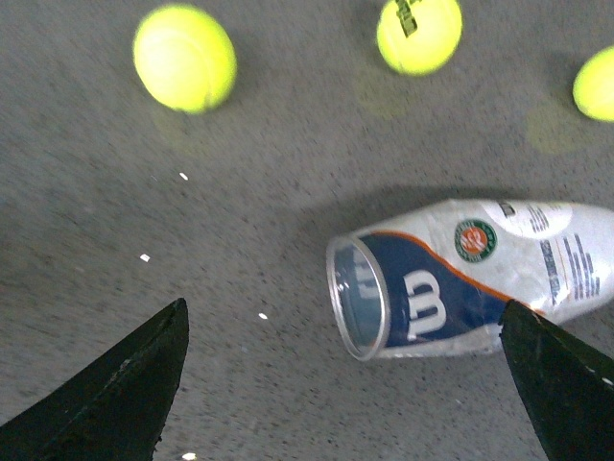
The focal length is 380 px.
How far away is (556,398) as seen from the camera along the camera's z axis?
81mm

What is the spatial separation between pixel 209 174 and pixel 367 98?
0.149m

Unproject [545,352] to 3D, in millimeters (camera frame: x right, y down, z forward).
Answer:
(53, 26, 84)

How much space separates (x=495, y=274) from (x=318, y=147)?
0.512 feet

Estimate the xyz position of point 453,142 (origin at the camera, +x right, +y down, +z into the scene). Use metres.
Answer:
(0.125, -0.080, 0.326)

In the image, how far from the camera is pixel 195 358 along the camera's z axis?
0.233 metres

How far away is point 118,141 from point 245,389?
0.187 metres

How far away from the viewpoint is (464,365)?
269 millimetres

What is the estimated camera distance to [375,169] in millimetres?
301

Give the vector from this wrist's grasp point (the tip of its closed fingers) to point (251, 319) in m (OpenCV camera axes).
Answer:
(-0.044, 0.032, 0.145)

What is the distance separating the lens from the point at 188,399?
0.225m

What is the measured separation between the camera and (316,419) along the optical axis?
23.7 cm

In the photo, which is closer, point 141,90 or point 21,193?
point 21,193

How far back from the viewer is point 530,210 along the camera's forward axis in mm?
238

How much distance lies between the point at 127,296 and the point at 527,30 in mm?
449

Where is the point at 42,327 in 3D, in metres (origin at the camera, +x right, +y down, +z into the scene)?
(-0.153, 0.053, 0.220)

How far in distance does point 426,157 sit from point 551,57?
0.205 m

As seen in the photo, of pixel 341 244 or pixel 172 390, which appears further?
pixel 341 244

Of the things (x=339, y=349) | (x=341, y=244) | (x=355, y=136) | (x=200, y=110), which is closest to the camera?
(x=341, y=244)

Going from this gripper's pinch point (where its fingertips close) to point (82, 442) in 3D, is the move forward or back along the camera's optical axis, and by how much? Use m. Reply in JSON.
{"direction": "back", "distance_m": 0.040}

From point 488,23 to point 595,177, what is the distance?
0.183 meters

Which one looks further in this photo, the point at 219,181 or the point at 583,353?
the point at 219,181

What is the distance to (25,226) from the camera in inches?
9.27

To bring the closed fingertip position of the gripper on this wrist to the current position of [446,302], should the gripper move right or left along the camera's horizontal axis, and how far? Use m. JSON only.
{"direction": "right", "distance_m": 0.065}

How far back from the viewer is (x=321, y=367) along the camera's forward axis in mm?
247

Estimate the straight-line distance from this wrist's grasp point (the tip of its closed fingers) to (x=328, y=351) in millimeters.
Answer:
159

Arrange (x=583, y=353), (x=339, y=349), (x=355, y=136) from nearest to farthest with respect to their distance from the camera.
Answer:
(x=583, y=353)
(x=339, y=349)
(x=355, y=136)
